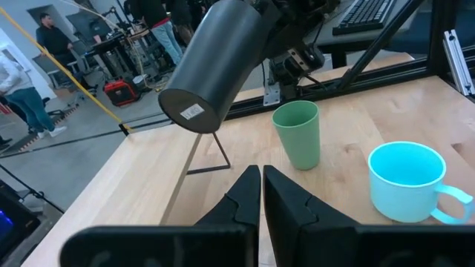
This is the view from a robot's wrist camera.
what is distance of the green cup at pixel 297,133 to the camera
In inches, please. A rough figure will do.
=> 17 inches
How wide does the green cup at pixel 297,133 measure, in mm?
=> 72 millimeters
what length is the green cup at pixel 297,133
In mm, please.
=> 137 millimeters
